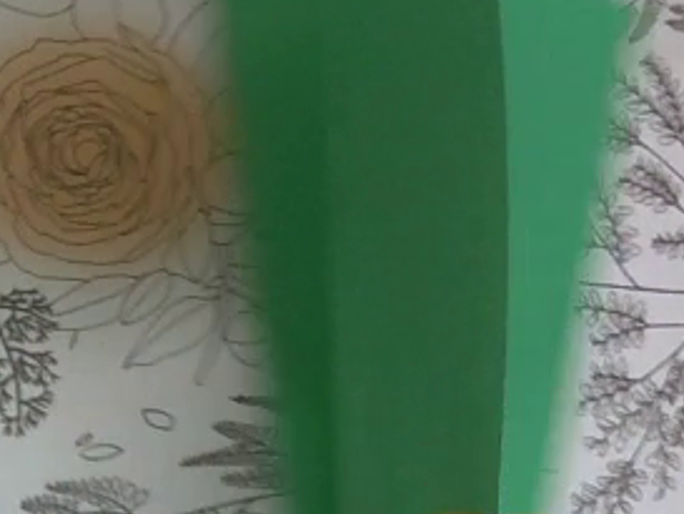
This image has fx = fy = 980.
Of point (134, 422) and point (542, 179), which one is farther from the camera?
Point (542, 179), by depth.
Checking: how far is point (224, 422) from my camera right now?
177 mm or so.
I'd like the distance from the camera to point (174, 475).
The depth is 174 mm.
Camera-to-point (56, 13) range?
Maybe 169 mm.
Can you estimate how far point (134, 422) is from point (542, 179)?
93 mm
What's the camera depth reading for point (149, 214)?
That's 173 mm.
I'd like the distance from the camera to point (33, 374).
Looks like 167 mm.
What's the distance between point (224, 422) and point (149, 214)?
They're about 39 mm apart.
